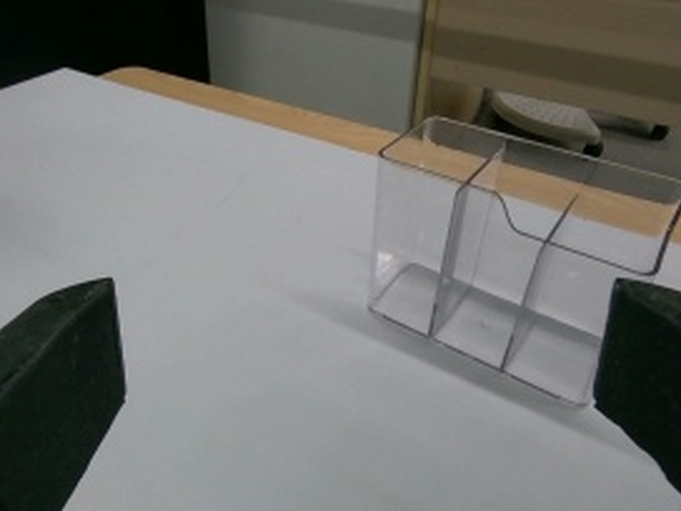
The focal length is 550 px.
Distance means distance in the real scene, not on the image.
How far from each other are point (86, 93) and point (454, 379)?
0.513 m

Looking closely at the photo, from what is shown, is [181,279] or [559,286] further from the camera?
[181,279]

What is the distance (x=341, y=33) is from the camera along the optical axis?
1.555 metres

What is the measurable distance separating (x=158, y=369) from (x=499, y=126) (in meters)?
1.914

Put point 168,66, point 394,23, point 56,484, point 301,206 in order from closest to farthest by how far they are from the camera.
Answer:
point 56,484
point 301,206
point 394,23
point 168,66

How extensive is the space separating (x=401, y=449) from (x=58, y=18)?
142.1 centimetres

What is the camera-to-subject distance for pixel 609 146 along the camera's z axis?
6.174 feet

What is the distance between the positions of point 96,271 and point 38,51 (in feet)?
3.947

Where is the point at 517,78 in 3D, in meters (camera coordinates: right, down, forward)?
(0.443, -0.445, 1.408)

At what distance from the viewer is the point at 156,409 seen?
0.842ft

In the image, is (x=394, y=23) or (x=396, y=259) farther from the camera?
(x=394, y=23)

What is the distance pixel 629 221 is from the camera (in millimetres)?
263

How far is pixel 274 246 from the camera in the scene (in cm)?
36.7

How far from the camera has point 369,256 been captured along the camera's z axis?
36.3 centimetres

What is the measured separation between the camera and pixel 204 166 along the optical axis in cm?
45.6

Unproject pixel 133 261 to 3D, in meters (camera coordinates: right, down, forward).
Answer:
(-0.135, 0.004, 0.348)

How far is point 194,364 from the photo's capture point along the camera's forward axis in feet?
0.922

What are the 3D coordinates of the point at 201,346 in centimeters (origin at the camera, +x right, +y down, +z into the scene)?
(-7.6, 5.0, 29.1)

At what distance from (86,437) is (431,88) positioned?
1.596m

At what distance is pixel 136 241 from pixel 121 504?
0.194 m

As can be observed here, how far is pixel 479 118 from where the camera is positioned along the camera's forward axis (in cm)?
204.9

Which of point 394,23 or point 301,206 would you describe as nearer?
point 301,206

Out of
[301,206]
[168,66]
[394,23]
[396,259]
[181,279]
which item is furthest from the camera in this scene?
[168,66]
